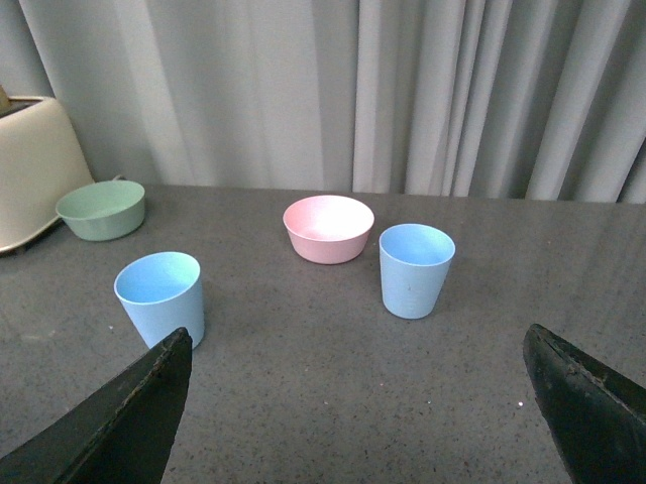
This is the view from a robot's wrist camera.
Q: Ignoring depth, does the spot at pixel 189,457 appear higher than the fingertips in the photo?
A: no
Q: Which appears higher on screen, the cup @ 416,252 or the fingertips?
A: the cup @ 416,252
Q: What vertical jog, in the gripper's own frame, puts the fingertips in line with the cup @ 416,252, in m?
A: down: 0.167 meters
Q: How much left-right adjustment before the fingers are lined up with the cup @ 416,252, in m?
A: right: 0.097 meters
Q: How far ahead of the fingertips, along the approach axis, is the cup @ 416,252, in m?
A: 0.320 meters
